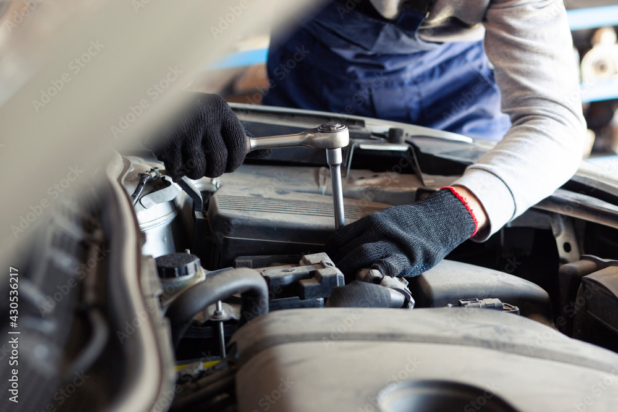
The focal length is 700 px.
Check whether the width of the black glove @ <403, 236> is under 0.14 m.
Yes

Which of these is closer to the viewer: the rubber hose @ <216, 293> or the black glove @ <403, 236>?
The rubber hose

